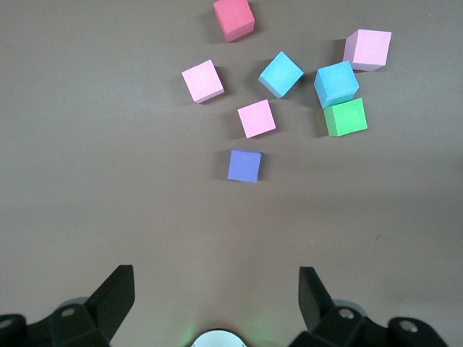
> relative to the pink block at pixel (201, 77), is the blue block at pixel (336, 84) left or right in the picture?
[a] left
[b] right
b
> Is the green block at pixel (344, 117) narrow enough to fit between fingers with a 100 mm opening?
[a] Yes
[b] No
a
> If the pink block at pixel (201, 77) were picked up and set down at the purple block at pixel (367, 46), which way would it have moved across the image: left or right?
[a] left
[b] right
b
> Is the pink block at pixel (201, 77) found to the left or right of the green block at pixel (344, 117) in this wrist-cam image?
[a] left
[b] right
a
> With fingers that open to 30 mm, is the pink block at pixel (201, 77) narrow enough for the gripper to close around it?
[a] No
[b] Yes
a
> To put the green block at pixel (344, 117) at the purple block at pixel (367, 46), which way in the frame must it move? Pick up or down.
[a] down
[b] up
b
